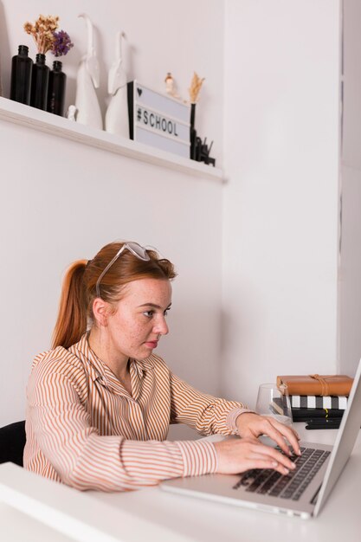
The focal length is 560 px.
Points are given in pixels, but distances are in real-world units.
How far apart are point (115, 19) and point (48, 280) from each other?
3.49ft

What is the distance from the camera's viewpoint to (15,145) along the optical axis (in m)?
1.74

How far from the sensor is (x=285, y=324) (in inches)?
96.3

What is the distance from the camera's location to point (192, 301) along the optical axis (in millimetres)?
2438

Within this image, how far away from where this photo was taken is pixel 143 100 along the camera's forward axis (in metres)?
2.16

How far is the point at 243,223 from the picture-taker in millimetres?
2592

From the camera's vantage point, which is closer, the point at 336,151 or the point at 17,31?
the point at 17,31

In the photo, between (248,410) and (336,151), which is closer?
(248,410)

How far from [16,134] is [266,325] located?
1.35 meters

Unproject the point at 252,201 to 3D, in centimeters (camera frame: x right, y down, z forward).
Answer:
(33, -32, 256)

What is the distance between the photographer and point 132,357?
56.2 inches

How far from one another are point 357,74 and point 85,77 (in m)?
1.17

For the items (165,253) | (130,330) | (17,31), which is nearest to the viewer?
(130,330)

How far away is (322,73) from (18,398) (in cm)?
178

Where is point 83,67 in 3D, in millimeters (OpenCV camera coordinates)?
(-338, -708, 1936)

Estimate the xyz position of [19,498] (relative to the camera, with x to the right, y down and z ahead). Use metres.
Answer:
(-0.23, 0.33, 0.80)

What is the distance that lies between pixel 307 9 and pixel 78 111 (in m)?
1.20

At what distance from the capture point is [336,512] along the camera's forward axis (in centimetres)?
81

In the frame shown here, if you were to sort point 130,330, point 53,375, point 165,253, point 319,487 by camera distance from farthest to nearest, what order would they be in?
1. point 165,253
2. point 130,330
3. point 53,375
4. point 319,487

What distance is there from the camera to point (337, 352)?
2283 millimetres

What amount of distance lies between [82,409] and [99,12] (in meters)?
1.57

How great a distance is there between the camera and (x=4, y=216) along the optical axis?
5.59 feet

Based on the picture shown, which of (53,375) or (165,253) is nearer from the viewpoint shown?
(53,375)
